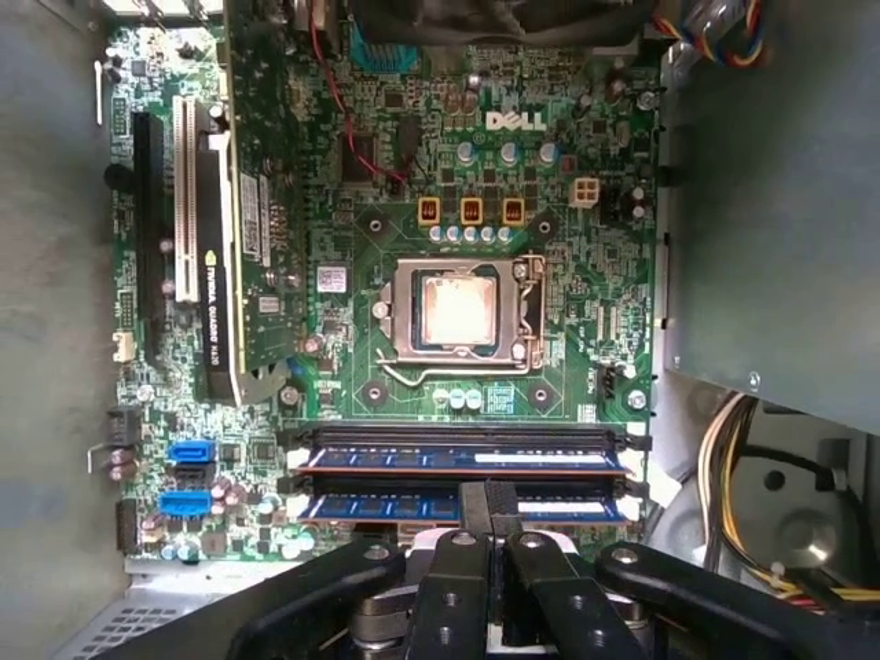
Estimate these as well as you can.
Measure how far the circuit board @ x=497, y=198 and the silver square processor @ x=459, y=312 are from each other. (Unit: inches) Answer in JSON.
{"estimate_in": 2.1}
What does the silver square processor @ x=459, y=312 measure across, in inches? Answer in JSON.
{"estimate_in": 1.3}
